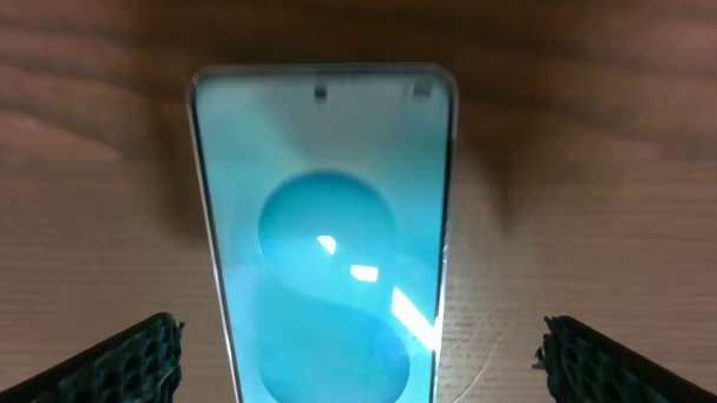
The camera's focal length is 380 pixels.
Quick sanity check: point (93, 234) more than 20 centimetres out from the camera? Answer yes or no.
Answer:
no
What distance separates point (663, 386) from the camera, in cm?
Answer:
6.0 centimetres
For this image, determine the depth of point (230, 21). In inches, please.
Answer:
3.9 inches
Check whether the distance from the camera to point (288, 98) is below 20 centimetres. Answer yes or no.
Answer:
yes
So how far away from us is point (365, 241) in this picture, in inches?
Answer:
4.4 inches
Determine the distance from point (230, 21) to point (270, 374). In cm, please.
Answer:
10.9 centimetres
